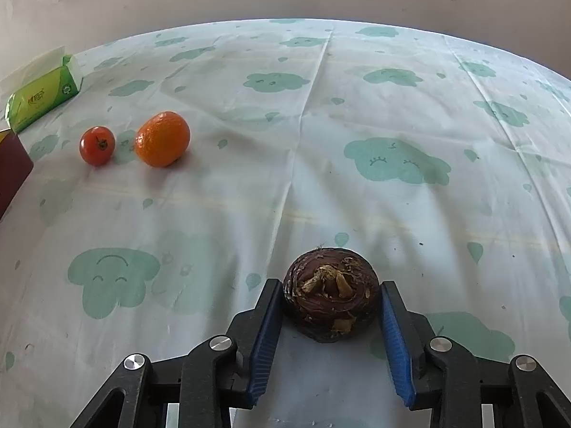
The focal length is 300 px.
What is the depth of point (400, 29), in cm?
40.5
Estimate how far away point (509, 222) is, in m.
0.159
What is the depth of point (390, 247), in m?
0.145
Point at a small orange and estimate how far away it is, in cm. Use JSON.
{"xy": [161, 141], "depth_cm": 16.3}
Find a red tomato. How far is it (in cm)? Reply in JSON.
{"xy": [97, 143], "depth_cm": 16.8}
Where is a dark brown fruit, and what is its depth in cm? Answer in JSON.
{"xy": [331, 290], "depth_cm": 10.7}
